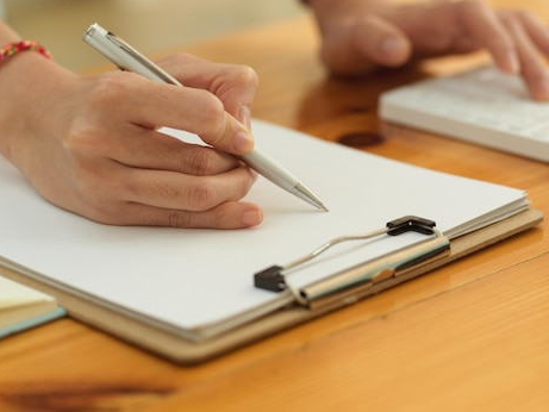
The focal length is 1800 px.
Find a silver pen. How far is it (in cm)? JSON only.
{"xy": [158, 74], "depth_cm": 77.6}
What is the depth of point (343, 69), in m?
1.050
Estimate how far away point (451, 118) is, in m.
0.910
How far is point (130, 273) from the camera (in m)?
0.715
